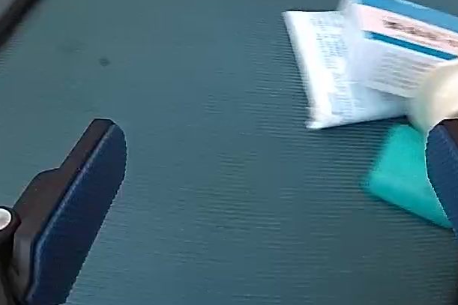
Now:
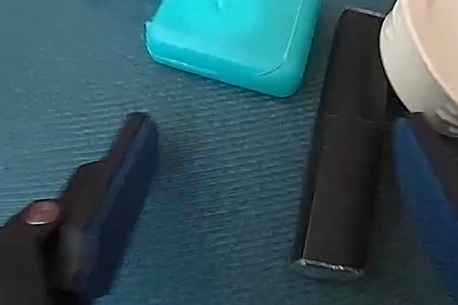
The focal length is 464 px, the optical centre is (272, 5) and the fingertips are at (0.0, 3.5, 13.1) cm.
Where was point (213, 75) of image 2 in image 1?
[408, 208]
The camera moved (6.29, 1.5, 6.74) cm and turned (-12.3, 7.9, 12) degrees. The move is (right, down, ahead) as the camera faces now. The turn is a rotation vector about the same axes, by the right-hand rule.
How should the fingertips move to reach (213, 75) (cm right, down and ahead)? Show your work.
Match in image 1: (408, 208)
Lens distortion: too large to triangulate
Depth ~ 13.5 cm
Right of the camera = (x - centre x) * depth / focal length = (213 - 272) * 13.5 / 464 = -1.7 cm
Down from the camera = (y - centre y) * depth / focal length = (75 - 5) * 13.5 / 464 = 2.0 cm
From the fingertips = (right, down, depth) - fingertips = (-1.7, 2.0, 13.5) - (0.0, 3.5, 13.1) = (-1.7, -1.5, 0.4) cm
Is that point where the fingertips would close? maybe
